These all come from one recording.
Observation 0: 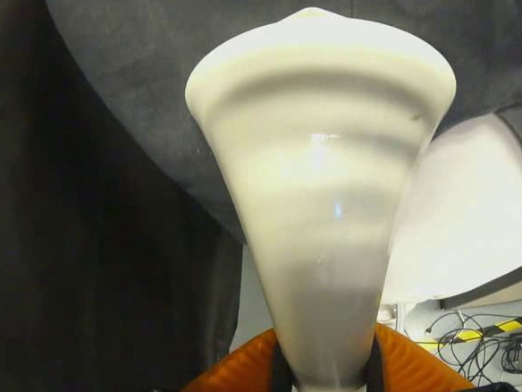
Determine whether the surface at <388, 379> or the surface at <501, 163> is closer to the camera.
surface at <388, 379>
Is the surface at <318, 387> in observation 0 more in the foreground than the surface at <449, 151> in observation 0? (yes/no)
Yes
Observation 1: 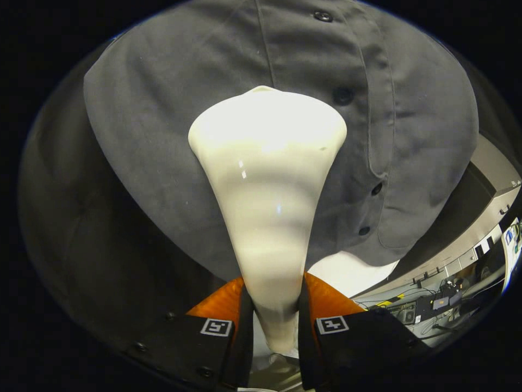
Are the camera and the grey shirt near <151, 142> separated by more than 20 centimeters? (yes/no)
No
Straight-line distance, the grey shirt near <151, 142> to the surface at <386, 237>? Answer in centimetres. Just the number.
34.5
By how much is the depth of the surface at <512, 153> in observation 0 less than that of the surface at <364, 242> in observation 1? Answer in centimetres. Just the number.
8.2
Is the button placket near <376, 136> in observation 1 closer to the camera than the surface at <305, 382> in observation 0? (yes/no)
No
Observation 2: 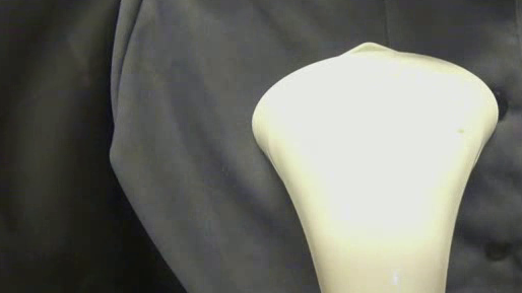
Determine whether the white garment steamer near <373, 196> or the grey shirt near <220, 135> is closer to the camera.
white garment steamer
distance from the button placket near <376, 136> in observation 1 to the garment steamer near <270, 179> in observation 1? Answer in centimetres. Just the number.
11.7
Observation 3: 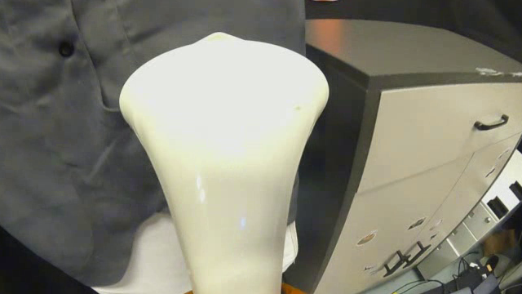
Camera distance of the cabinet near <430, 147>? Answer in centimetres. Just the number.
30.4
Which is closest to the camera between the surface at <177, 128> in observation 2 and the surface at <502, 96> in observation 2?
surface at <502, 96> in observation 2
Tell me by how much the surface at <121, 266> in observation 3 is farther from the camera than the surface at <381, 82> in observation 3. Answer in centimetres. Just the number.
5.7
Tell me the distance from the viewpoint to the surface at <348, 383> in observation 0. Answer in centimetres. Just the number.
8.9
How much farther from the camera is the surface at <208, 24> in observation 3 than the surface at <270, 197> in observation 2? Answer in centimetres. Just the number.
3.4
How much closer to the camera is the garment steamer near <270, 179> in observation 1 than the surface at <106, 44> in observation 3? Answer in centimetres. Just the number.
8.3
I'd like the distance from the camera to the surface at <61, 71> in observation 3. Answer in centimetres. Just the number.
18.0
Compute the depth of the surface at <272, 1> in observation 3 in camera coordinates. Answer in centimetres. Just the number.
22.2
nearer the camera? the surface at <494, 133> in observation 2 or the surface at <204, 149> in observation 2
surface at <494, 133> in observation 2
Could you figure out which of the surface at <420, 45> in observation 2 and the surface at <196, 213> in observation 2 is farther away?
surface at <196, 213> in observation 2
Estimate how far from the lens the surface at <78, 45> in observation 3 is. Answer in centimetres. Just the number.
18.0
